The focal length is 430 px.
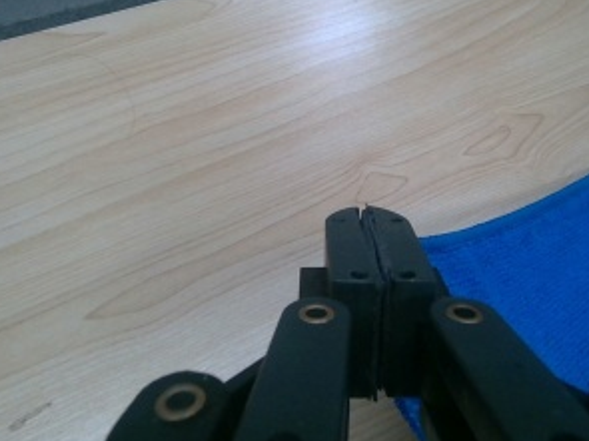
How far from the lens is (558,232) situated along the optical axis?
202 millimetres

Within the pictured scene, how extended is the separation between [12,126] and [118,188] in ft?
0.23

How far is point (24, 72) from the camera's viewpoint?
0.797 ft

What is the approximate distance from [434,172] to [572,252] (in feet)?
0.24

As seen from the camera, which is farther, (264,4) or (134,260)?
(264,4)

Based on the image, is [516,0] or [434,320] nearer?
[434,320]

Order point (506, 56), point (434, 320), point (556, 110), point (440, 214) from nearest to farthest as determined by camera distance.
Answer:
point (434, 320), point (440, 214), point (556, 110), point (506, 56)

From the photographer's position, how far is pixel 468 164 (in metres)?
0.22

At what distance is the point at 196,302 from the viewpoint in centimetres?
18.1

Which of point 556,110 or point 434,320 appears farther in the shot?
point 556,110

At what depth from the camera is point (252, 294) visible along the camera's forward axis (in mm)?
184

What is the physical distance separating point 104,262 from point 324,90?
0.477 feet

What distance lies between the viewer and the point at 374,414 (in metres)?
0.16

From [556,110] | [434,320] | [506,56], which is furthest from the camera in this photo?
[506,56]

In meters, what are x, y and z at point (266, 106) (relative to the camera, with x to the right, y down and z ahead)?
(-0.015, -0.062, 0.238)

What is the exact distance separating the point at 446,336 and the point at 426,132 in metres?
0.18

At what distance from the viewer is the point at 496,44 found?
273 millimetres

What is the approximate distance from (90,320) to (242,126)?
0.12 metres

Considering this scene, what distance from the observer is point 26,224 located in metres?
0.20

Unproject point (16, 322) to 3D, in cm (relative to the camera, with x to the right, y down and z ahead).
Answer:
(-10.9, 4.0, 17.5)

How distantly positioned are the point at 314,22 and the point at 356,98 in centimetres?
7.0

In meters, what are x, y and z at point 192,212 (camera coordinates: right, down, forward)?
(-0.047, -0.004, 0.203)

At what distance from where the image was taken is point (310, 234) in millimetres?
199
